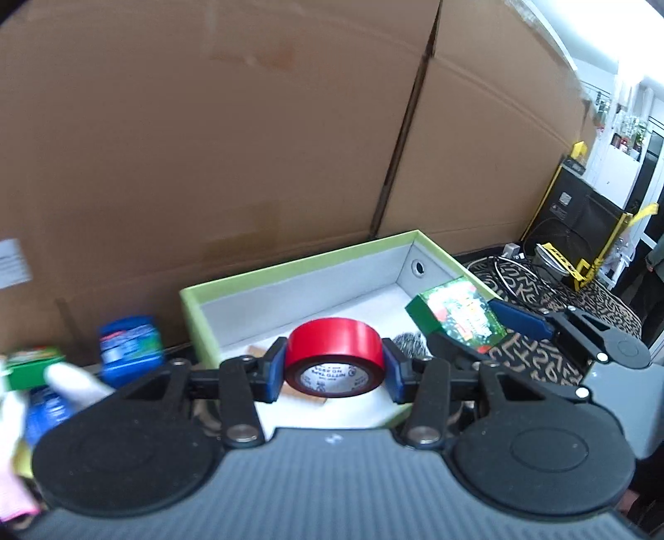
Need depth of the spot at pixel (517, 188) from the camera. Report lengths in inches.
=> That's 19.6 inches.
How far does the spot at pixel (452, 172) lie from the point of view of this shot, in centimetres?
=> Estimated at 36.4 centimetres.
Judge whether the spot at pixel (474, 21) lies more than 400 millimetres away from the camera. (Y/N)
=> N
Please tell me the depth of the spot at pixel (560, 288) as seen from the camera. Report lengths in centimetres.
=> Roughly 54.5 centimetres.
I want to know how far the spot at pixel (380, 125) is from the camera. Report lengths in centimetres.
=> Somewhere near 26.5 centimetres.
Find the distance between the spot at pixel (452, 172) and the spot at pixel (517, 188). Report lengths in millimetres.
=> 238 millimetres
